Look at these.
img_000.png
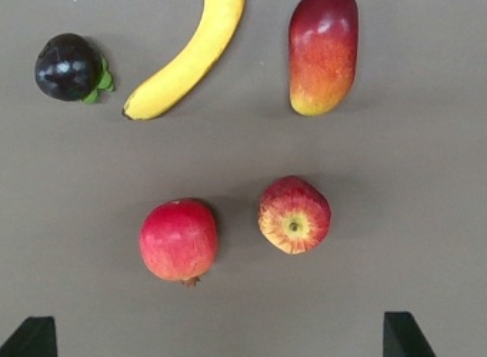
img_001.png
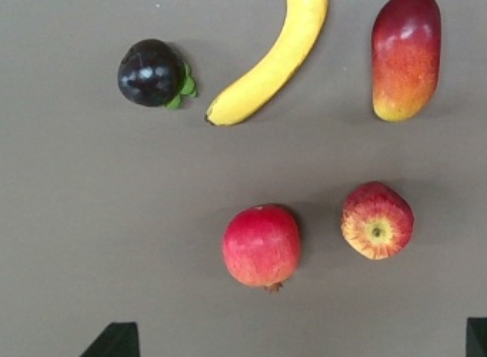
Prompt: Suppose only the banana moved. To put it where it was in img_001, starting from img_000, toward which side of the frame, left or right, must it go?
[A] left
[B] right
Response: B

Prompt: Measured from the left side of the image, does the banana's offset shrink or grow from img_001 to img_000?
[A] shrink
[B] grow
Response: A

